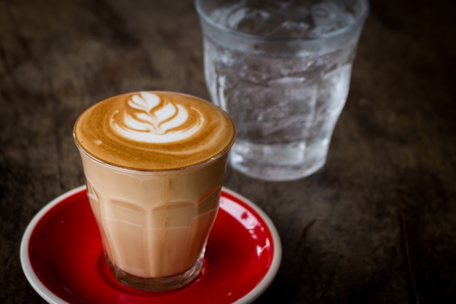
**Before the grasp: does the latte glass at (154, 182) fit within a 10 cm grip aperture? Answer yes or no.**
Yes.

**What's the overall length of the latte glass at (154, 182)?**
98 mm.

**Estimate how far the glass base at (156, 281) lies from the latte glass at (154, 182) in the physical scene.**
75 mm.

